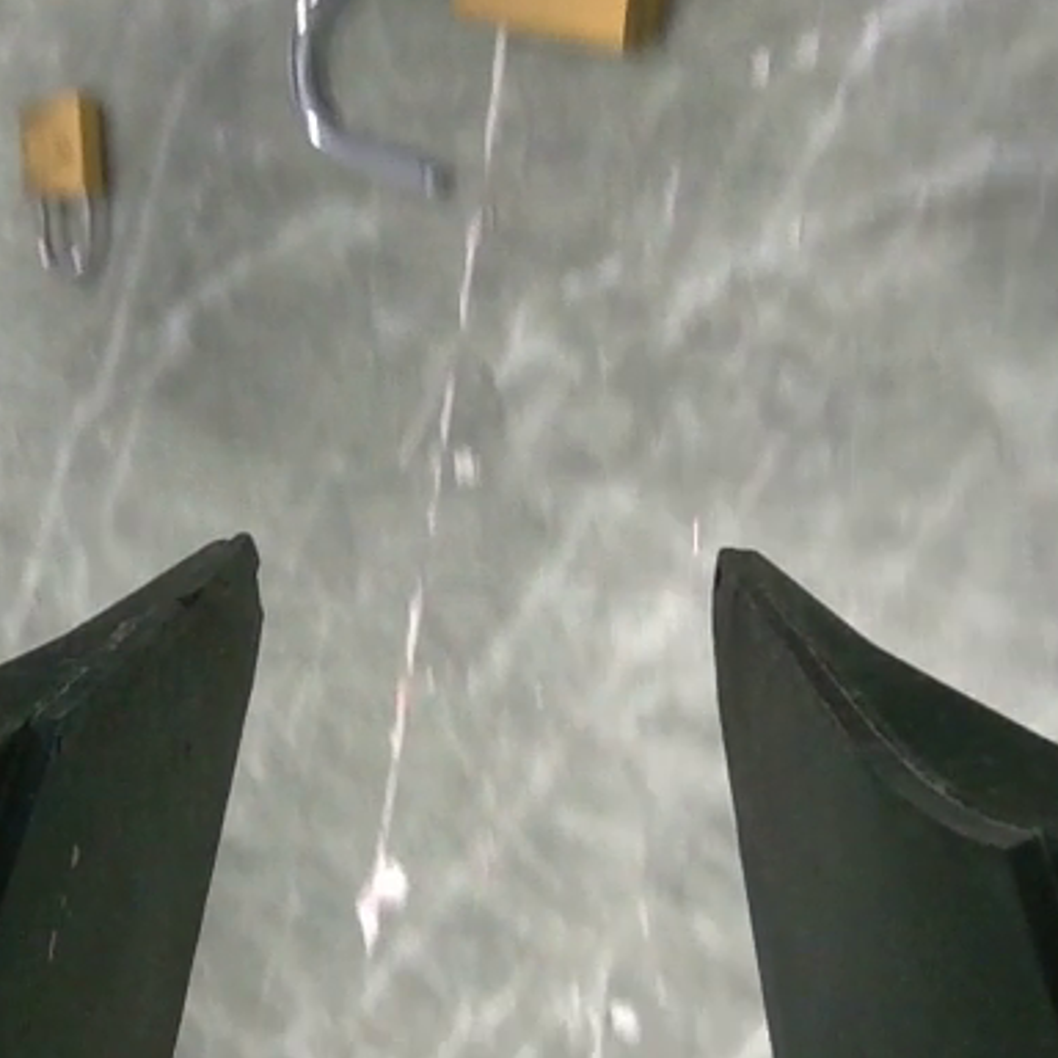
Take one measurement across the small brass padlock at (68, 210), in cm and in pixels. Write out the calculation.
True span ≈ 6.0 cm
Edges: (58, 96), (74, 277)
Span in the image = √((74 - 58)² + (277 - 96)²) = 182 px
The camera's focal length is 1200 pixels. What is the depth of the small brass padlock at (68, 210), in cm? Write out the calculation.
Distance from the camera = focal length × true span / span in the image = 1200 × 6.0 / 182 = 39.6 cm
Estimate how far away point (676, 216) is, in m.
0.263
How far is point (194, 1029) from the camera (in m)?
0.407
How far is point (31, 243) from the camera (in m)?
0.418
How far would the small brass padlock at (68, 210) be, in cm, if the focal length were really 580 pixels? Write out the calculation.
Distance from the camera = focal length × true span / span in the image = 580 × 6.0 / 182 = 19.1 cm
